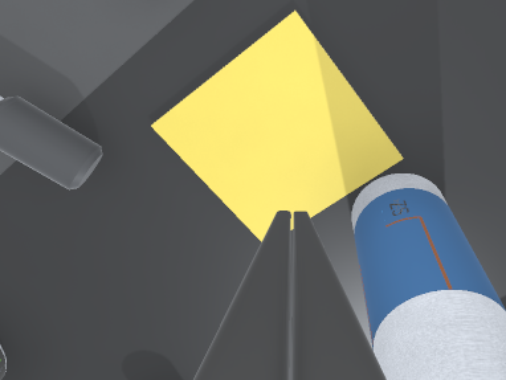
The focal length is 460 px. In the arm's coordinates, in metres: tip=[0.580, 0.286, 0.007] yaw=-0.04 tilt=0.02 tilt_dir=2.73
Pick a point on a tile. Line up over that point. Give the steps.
Tile: pixel (278, 130)
Spot straight below the gripper: (296, 132)
Offset right in the picture ≈ -0.008 m
Offset up in the picture ≈ 0.001 m
Picture right, in the arm's axes = (cos(yaw), sin(yaw)) = (cos(-0.04), sin(-0.04)) = (0.999, -0.040)
Picture up, in the arm's axes = (-sin(yaw), cos(yaw)) = (0.040, 0.999)
Move = offset right × picture right + offset up × picture up = -0.008 × (0.999, -0.040) + 0.001 × (0.040, 0.999) = (-0.008, 0.001) m
New position = tip + move = (0.580, 0.286) + (-0.008, 0.001) = (0.572, 0.287) m
Distance to move = √((-0.008)² + 0.001²) = 0.008 m
Lined up before moving (within 0.02 m)? 0.008 < 0.02, so yes
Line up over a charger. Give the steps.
Charger: pixel (32, 137)
Spot straight below the gripper: (296, 132)
Offset right in the picture ≈ -0.108 m
Offset up in the picture ≈ 0.003 m
Picture right, in the arm's axes = (cos(yaw), sin(yaw)) = (cos(-0.04), sin(-0.04)) = (0.999, -0.040)
Picture up, in the arm's axes = (-sin(yaw), cos(yaw)) = (0.040, 0.999)
Move = offset right × picture right + offset up × picture up = -0.108 × (0.999, -0.040) + 0.003 × (0.040, 0.999) = (-0.108, 0.007) m
New position = tip + move = (0.580, 0.286) + (-0.108, 0.007) = (0.472, 0.293) m
Distance to move = √((-0.108)² + 0.007²) = 0.108 m
Lined up before moving (within 0.02 m)? 0.108 ≥ 0.02, so no
